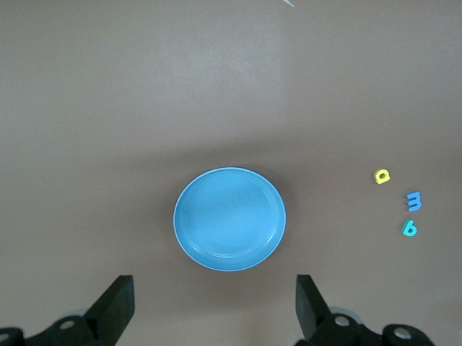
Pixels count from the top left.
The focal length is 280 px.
from the fingertips, is the blue plate at column 229, row 210 under 20 cm away
Nope
